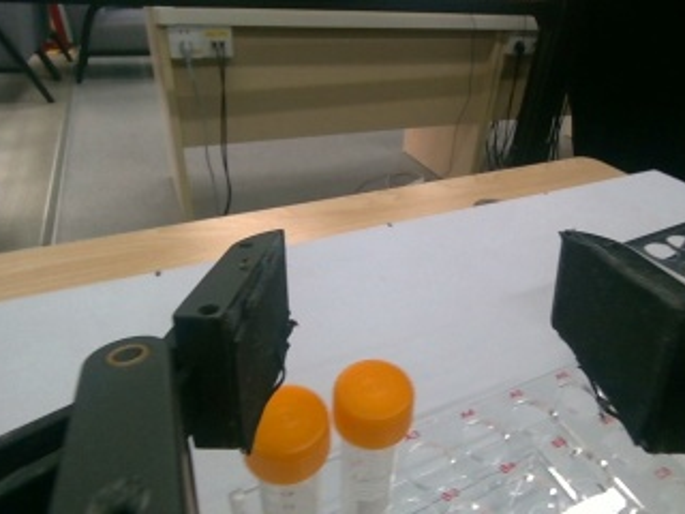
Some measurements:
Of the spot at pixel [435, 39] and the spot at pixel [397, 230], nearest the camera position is the spot at pixel [397, 230].
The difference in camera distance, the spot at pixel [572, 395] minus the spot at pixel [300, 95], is -1.3 meters.
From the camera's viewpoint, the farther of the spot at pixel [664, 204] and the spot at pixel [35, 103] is the spot at pixel [35, 103].
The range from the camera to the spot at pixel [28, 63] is 2.9 meters.
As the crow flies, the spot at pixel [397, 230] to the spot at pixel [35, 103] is 3.2 meters.
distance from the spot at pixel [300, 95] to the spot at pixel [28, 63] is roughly 2.4 meters
